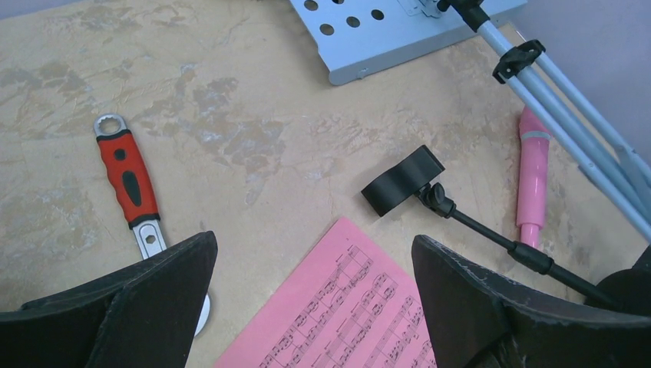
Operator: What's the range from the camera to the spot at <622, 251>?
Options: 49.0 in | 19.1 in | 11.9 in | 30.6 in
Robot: 19.1 in
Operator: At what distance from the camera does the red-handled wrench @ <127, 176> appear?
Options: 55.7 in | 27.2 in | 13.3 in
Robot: 13.3 in
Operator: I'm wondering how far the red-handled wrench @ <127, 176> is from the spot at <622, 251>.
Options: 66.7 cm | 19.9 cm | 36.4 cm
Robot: 66.7 cm
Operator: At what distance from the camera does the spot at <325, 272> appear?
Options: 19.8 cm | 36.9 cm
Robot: 36.9 cm
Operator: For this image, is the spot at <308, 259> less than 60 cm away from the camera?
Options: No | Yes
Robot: Yes
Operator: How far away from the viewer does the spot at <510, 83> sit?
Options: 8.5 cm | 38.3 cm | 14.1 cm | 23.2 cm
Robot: 38.3 cm
